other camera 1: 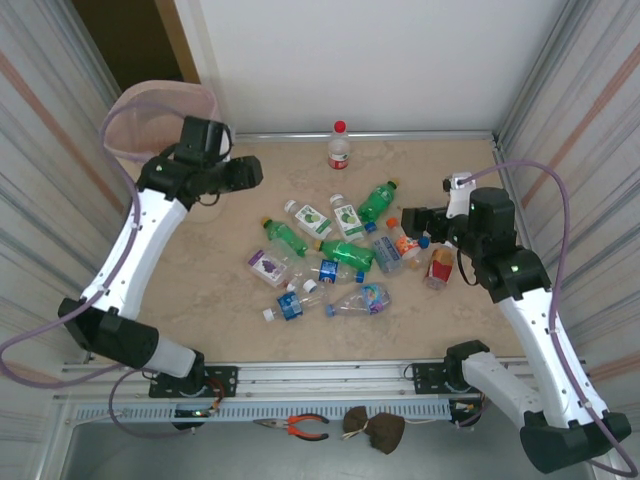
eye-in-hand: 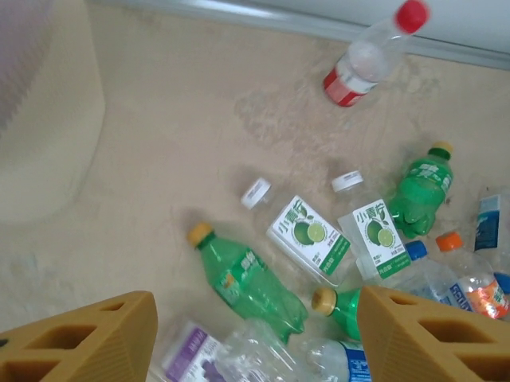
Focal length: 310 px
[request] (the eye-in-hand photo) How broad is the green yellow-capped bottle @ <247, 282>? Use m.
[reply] roughly 0.059 m
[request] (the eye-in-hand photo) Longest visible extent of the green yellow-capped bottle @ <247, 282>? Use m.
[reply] roughly 0.156 m
